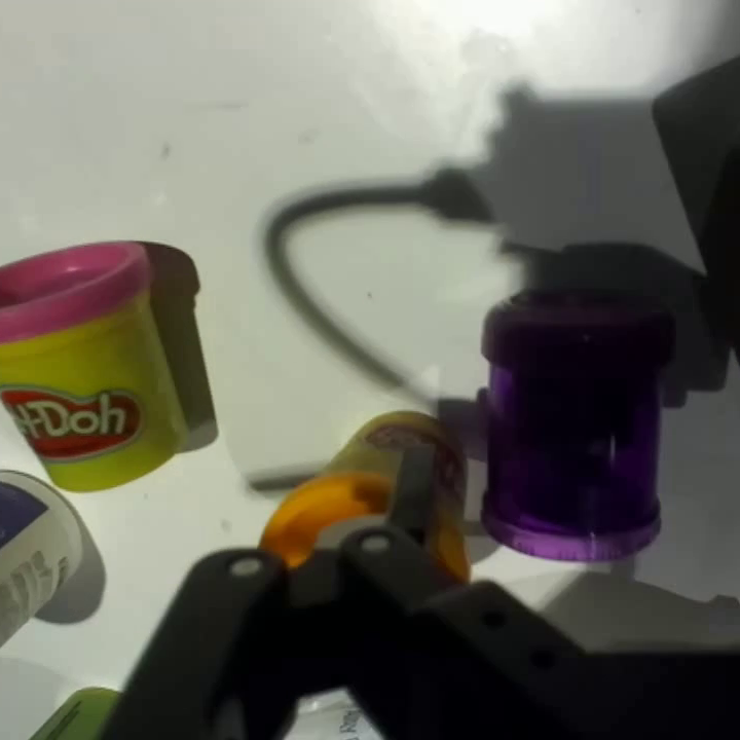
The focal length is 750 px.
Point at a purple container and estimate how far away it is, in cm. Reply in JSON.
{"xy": [577, 345], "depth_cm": 16.4}
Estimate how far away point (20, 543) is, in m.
0.231
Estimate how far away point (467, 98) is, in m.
0.187
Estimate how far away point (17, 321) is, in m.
0.173
